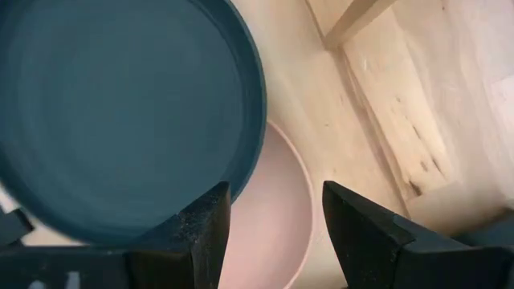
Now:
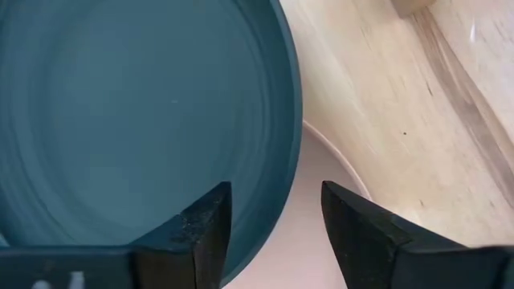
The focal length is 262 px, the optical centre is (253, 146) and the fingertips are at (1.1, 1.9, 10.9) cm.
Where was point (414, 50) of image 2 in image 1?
[332, 72]
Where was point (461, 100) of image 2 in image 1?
[358, 106]
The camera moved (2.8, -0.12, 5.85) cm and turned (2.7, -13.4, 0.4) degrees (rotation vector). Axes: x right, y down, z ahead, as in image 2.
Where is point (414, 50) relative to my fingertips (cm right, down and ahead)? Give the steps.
Match in image 1: (332, 72)
Lens distortion: small
With the camera's turn undone = (332, 72) rotated by (-2.7, 13.4, -0.4) degrees = (403, 77)
Disparity in y = 77 - 50 = 27 px
Pixels from centre = 77 - 146 = -69 px
Depth = (focal length * move down - pixels from centre * move ahead) / disparity = (262 * (-0.12) - (-69) * 5.85) / 27 = (-31.44 - (-403.65)) / 27 = 372.21 / 27 = 13.8 cm
Right of the camera = (x - centre x) * depth / focal length = (414 - 253) * 13.8 / 262 = 8.5 cm
Down from the camera = (y - centre y) * depth / focal length = (50 - 146) * 13.8 / 262 = -5.1 cm
Offset = (right, down, depth) - fingertips = (8.5, -5.1, 13.8) - (1.1, 1.9, 10.9) = (7.4, -7.0, 2.9) cm
Is that point where the fingertips would close? no
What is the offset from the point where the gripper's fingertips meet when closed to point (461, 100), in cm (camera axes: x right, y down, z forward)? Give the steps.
Match in image 1: (358, 106)
Lens distortion: small, but the point shifts too little to triangulate reliably
Depth: about 13.1 cm
Right of the camera = (x - centre x) * depth / focal length = (461 - 253) * 13.1 / 262 = 10.4 cm
Down from the camera = (y - centre y) * depth / focal length = (100 - 146) * 13.1 / 262 = -2.3 cm
Offset = (right, down, depth) - fingertips = (10.4, -2.3, 13.1) - (1.1, 1.9, 10.9) = (9.3, -4.2, 2.2) cm
Is that point where the fingertips would close? no
